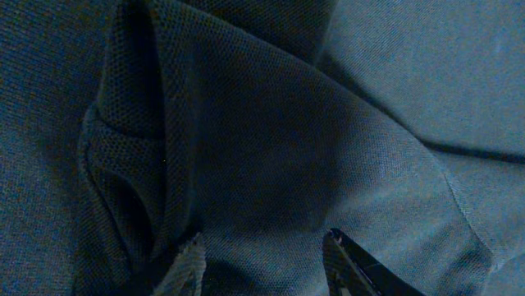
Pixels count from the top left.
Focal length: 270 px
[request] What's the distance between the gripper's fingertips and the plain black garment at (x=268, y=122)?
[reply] 4.4 cm.
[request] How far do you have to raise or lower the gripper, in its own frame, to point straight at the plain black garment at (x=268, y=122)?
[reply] Up 3.7 cm.
